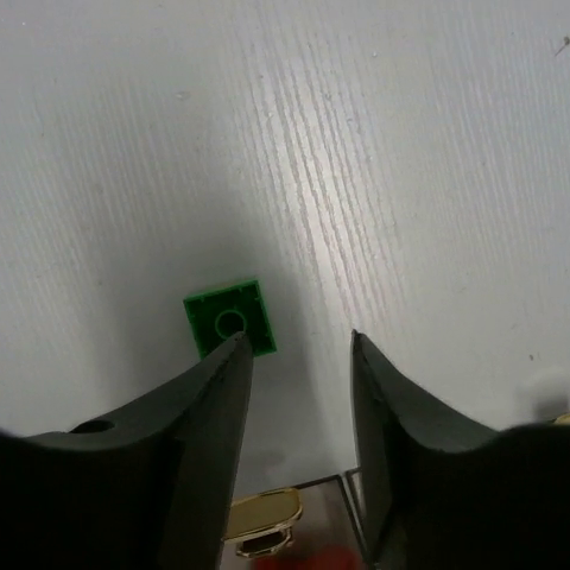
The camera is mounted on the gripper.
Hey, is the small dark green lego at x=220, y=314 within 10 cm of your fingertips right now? Yep
